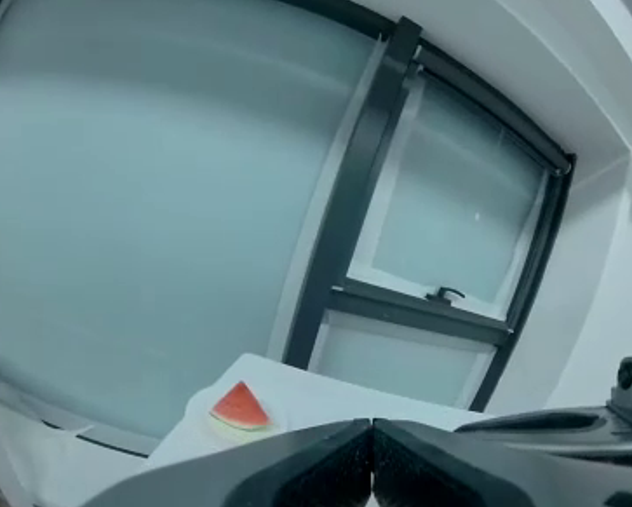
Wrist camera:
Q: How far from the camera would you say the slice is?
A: 35 cm
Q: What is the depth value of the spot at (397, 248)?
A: 83 cm
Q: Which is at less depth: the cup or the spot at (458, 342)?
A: not visible
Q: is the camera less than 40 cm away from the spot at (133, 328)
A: no
